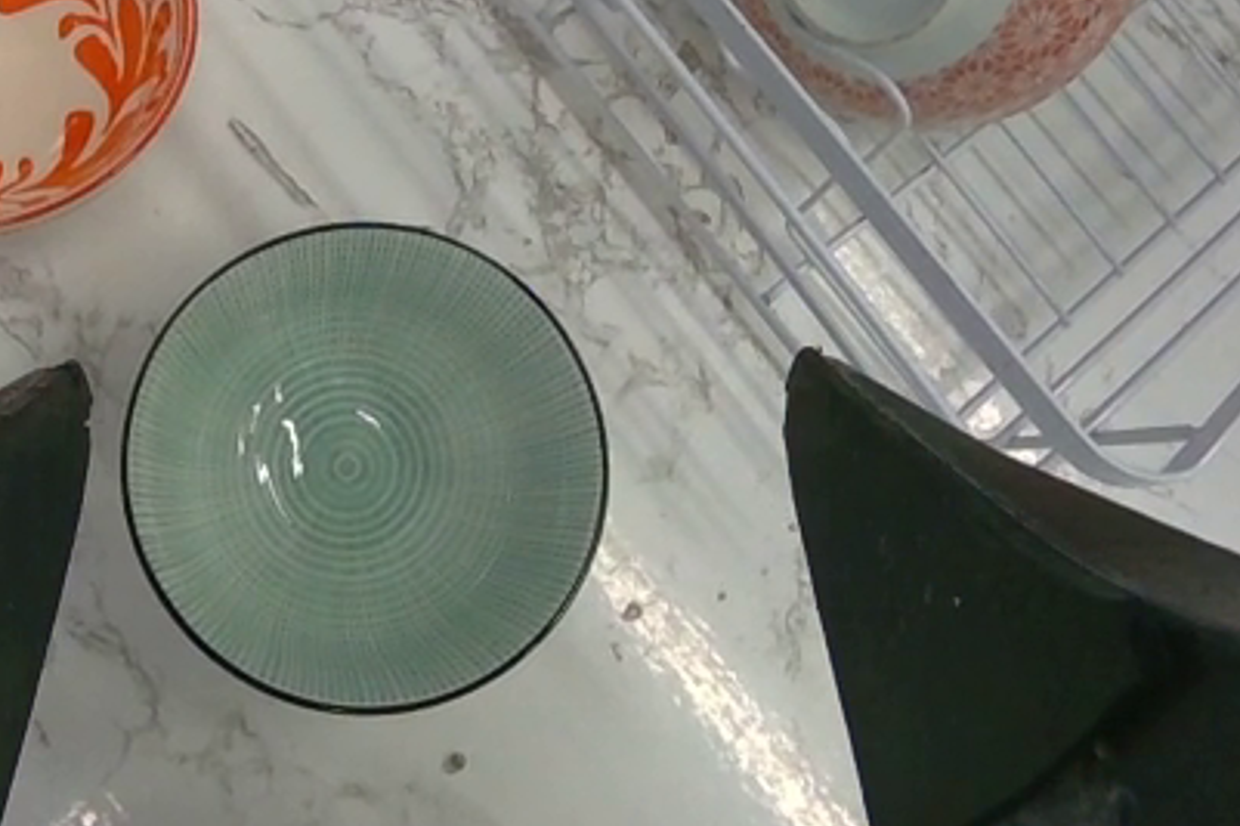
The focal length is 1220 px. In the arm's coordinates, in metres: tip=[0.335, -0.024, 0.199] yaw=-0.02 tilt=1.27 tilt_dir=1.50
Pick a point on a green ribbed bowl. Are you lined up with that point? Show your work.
Green ribbed bowl: pixel (363, 465)
Spot straight below the gripper: (338, 565)
Offset right in the image ≈ 0.005 m
Offset up in the image ≈ 0.026 m
Image right, in the arm's axes = (cos(yaw), sin(yaw)) = (cos(-0.02), sin(-0.02)) = (1.000, -0.020)
Image up, in the arm's axes = (-sin(yaw), cos(yaw)) = (0.020, 1.000)
Move = offset right * image right + offset up * image up = 0.005 * (1.000, -0.020) + 0.026 * (0.020, 1.000) = (0.006, 0.026) m
Goal = tip + move = (0.335, -0.024) + (0.006, 0.026) = (0.341, 0.002) m
Distance to move = sqrt(0.006^2 + 0.026^2) = 0.027 m
Lined up (within 0.02 m)? 0.027 >= 0.02, so no
